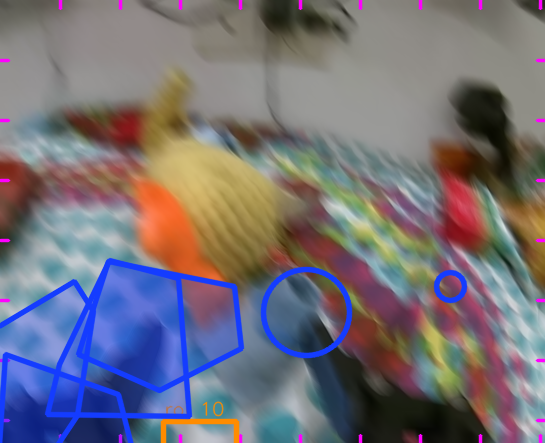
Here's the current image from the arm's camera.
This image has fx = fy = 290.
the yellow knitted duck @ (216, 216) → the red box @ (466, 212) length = 273 millimetres.
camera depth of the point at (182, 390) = 133 millimetres.
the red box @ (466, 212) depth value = 261 millimetres.
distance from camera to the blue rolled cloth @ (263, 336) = 114 millimetres.
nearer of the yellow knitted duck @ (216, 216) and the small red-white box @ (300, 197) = The yellow knitted duck.
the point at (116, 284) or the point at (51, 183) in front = The point at (116, 284).
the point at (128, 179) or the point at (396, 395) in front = The point at (396, 395).
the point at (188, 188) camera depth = 131 millimetres.
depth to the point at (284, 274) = 121 millimetres.
